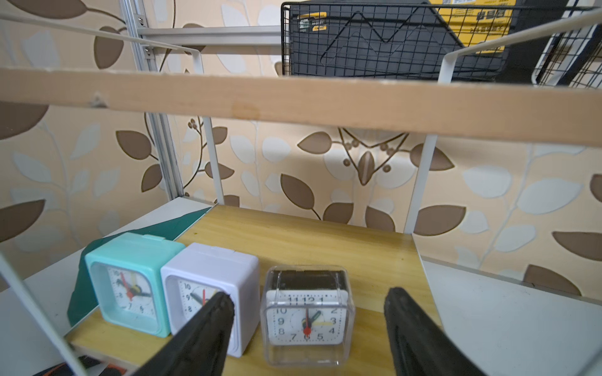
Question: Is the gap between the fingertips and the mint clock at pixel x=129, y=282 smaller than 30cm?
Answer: yep

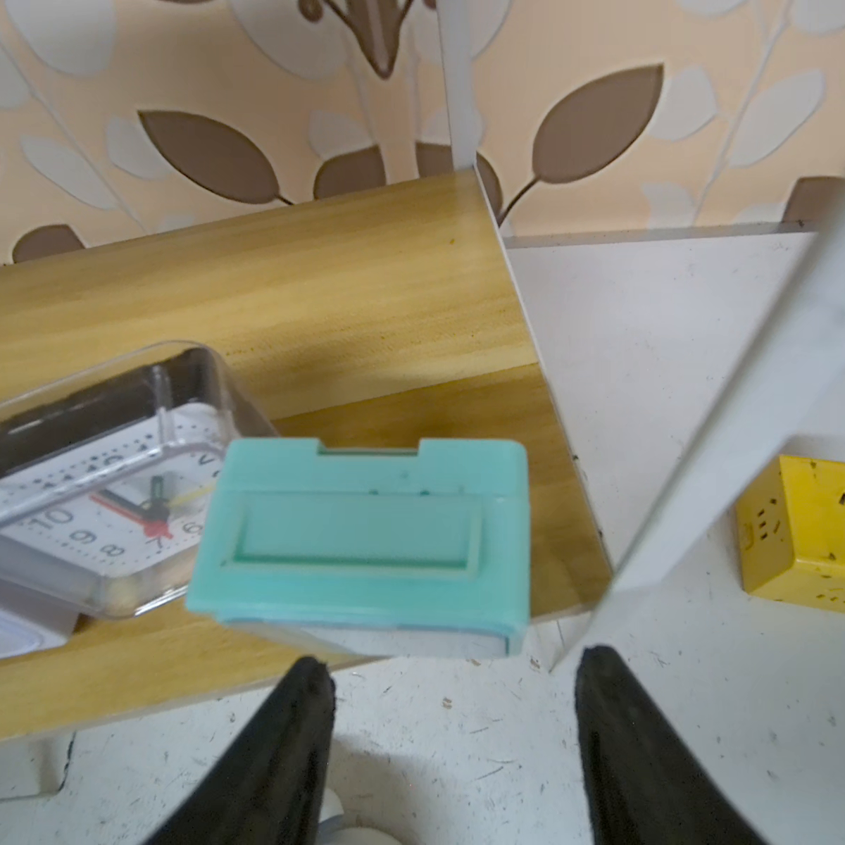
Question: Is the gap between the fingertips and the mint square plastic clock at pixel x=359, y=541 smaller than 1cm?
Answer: nope

